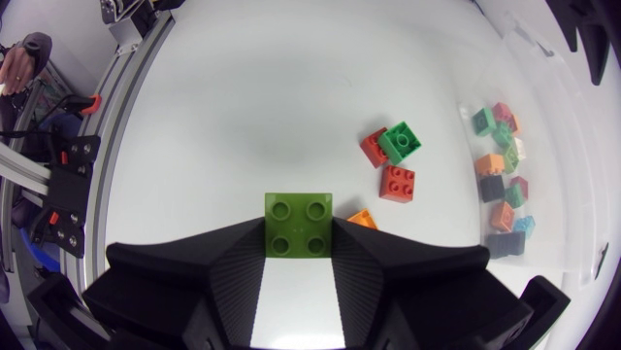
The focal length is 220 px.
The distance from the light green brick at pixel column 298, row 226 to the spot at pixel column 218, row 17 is 40.3 cm.
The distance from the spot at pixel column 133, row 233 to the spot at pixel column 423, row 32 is 56.9 cm.
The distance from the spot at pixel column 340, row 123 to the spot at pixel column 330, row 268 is 15.8 cm.
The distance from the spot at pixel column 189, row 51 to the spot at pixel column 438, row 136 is 39.0 cm.
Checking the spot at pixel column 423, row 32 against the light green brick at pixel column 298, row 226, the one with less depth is the light green brick at pixel column 298, row 226.
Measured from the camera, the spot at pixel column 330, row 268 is 19.7 cm away.
